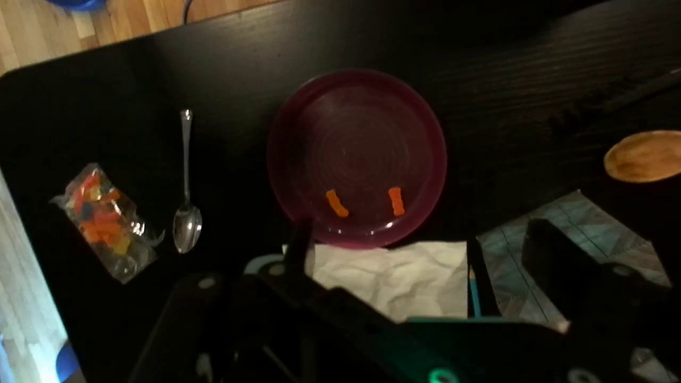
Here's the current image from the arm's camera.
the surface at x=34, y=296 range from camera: 61.4 in.
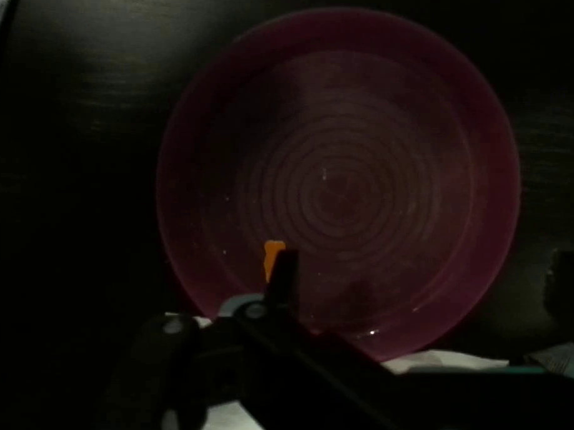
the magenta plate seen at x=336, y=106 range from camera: 9.5 in.
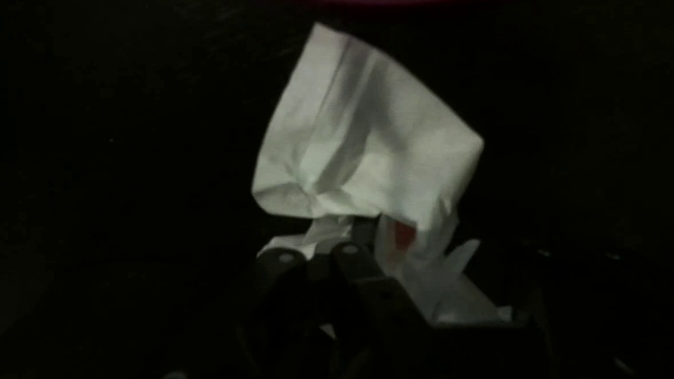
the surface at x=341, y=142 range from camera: 5.2 in.
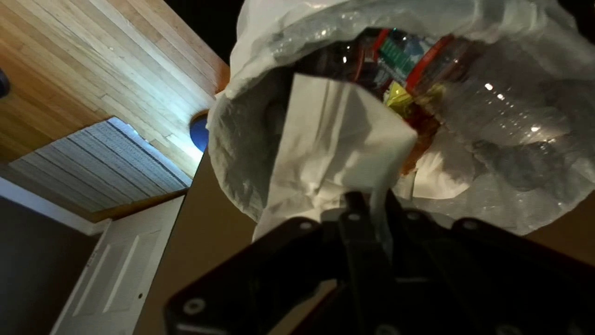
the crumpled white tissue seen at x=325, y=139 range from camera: 5.9 in.
